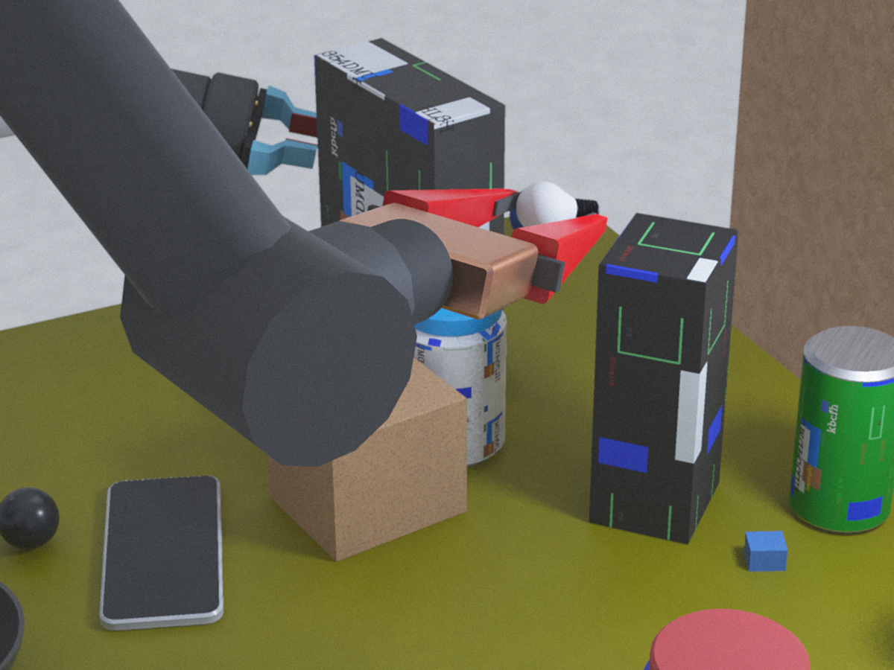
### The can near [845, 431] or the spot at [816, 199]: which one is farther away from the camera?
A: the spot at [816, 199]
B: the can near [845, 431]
A

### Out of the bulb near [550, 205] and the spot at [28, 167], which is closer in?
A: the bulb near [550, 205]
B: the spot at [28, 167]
A

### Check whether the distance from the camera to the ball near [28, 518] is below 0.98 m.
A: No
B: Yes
A

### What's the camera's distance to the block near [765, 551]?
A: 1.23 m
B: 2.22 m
A

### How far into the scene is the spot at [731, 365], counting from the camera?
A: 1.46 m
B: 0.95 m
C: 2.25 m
A

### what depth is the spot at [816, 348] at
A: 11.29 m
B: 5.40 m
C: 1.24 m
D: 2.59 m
C

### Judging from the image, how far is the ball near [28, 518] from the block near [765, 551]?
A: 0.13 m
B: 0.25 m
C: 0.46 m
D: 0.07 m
C

